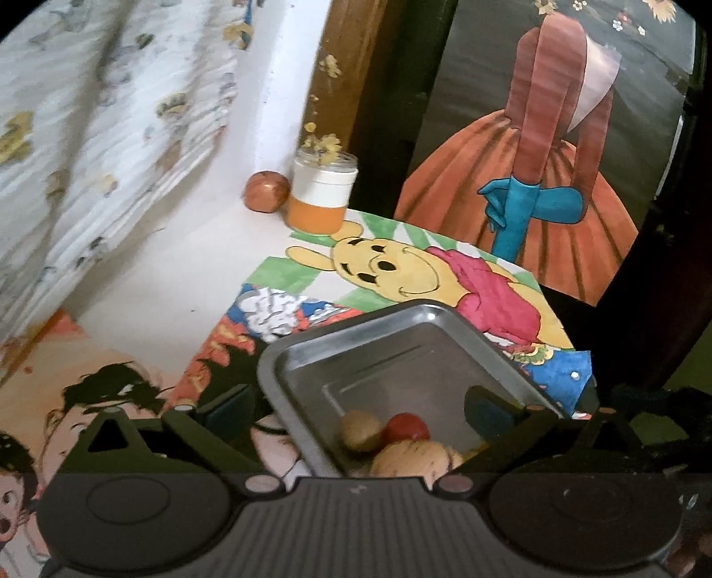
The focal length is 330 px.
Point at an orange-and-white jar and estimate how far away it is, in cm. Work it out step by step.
Position in the image: (317, 201)
Endpoints: (291, 187), (349, 197)
Apparent span = √((349 - 291)² + (197 - 187)²) = 59 px
Actual span ≈ 7.6 cm
Distance = focal length × actual span / apparent span = 330 × 7.6 / 59 = 42.5 cm
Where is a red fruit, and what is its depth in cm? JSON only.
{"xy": [404, 426], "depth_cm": 19.2}
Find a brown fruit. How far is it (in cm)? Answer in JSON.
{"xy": [265, 189], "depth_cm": 42.5}
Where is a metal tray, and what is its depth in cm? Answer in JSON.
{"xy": [414, 356], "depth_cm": 28.1}
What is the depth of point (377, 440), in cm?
19.0
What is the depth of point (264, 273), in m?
0.331
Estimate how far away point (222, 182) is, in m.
0.403
